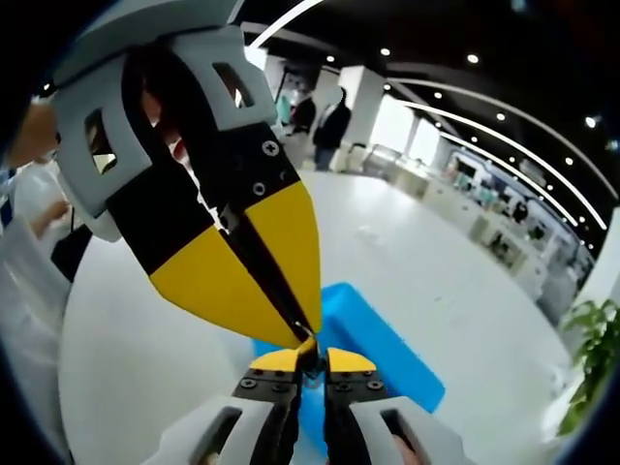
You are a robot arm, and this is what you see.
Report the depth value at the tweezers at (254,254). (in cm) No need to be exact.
Roughly 6 cm from the viewpoint.
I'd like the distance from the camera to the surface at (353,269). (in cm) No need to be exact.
Approximately 34 cm.
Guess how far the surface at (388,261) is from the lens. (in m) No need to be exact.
Maybe 0.39 m.
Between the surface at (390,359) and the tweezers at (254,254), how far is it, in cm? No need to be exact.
Approximately 19 cm.
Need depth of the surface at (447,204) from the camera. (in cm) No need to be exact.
I'd say 202 cm.
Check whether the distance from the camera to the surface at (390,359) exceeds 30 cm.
No
